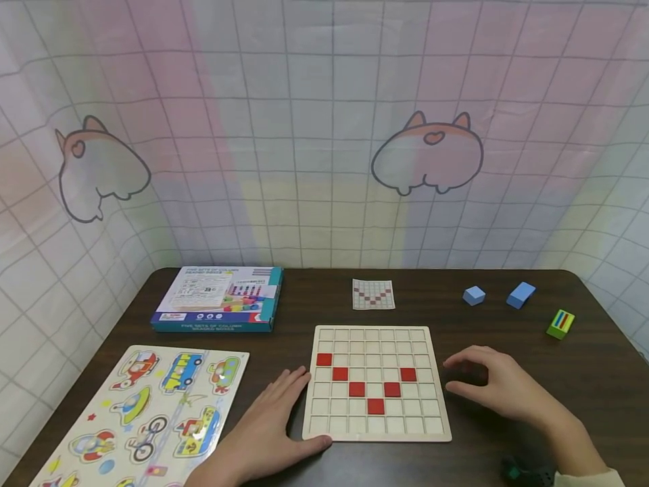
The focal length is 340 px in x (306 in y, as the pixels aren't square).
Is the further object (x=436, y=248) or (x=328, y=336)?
(x=436, y=248)

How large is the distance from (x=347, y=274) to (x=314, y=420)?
1.178 ft

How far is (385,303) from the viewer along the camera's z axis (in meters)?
0.723

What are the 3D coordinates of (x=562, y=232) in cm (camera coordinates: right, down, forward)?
(52.7, -2.8, 70.0)

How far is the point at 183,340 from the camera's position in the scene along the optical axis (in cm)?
66.6

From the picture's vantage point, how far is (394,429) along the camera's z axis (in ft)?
1.654

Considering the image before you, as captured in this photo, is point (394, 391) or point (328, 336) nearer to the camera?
point (394, 391)

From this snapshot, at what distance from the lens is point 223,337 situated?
0.672m

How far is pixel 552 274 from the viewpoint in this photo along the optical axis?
2.561ft

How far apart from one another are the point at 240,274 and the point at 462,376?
50.7cm

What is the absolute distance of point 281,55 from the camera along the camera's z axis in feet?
1.682

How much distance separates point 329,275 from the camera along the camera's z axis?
79.3 centimetres

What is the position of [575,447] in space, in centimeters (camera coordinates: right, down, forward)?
(29.8, 26.8, 37.3)

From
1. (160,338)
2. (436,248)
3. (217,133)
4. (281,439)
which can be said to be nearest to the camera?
(281,439)

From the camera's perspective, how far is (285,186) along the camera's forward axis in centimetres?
67.5

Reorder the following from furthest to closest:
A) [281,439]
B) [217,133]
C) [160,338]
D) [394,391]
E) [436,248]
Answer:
[436,248] → [160,338] → [217,133] → [394,391] → [281,439]

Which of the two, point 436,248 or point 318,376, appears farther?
point 436,248

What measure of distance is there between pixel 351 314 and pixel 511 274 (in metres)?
0.422

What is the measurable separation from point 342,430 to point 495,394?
234 millimetres

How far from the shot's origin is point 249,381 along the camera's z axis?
1.922 ft

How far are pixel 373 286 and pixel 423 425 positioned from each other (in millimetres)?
327

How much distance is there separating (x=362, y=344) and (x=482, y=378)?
0.710ft

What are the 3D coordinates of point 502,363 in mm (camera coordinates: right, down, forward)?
(261, 196, 471)
